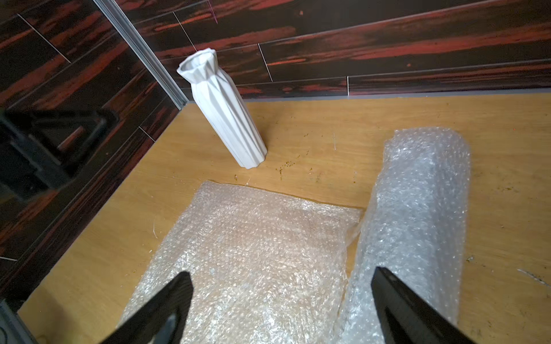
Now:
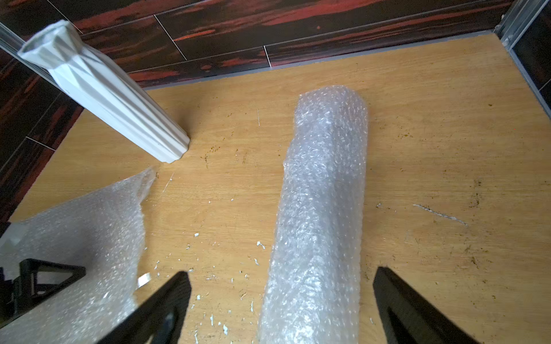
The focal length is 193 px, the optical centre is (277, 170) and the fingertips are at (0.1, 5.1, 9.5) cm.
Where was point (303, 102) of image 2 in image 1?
[400, 138]
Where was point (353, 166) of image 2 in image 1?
[457, 212]
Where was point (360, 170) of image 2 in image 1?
[463, 218]
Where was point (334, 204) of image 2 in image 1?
[436, 248]
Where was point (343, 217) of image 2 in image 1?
[445, 264]
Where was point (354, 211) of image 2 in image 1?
[456, 260]
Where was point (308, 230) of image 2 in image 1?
[405, 268]
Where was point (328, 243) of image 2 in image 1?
[429, 287]
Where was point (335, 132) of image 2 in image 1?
[439, 174]
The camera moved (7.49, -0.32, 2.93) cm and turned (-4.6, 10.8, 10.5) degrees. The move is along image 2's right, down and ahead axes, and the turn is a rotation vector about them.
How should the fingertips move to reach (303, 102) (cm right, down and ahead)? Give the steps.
In image 1: (400, 138)
Lens distortion: small
With the camera's turn undone = (400, 138) rotated by (4.6, -10.8, -10.5) degrees = (347, 108)
Shift in x = 347 − 303 = 44 px
Pixels from centre = 347 − 277 = 70 px
Depth = (focal length × move right − pixels from centre × move ahead) ÷ shift = (193 × 7.49 − 70 × 2.93) ÷ 44 = (1445.57 − 205.1) ÷ 44 = 1240.47 ÷ 44 = 28.2 cm
Right of the camera ≈ 3.8 cm
Down from the camera ≈ -9.3 cm
Offset = (right, down, depth) − fingertips = (3.8, -9.3, 28.2) − (0.1, 5.1, 9.5) = (3.7, -14.4, 18.7) cm
Between the fingers? no
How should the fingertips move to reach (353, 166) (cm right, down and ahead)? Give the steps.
In image 1: (457, 212)
Lens distortion: small
With the camera's turn undone = (457, 212) rotated by (4.6, -10.8, -10.5) degrees = (400, 166)
Shift in x = 400 − 353 = 47 px
Pixels from centre = 400 − 277 = 123 px
Depth = (focal length × move right − pixels from centre × move ahead) ÷ shift = (193 × 7.49 − 123 × 2.93) ÷ 47 = (1445.57 − 360.39) ÷ 47 = 1085.18 ÷ 47 = 23.1 cm
Right of the camera = (x − centre x) × depth ÷ focal length = (353 − 277) × 23.1 ÷ 193 = 9.1 cm
Down from the camera = (y − centre y) × depth ÷ focal length = (166 − 170) × 23.1 ÷ 193 = -0.5 cm
Offset = (right, down, depth) − fingertips = (9.1, -0.5, 23.1) − (0.1, 5.1, 9.5) = (9.0, -5.6, 13.6) cm
Between the fingers? no
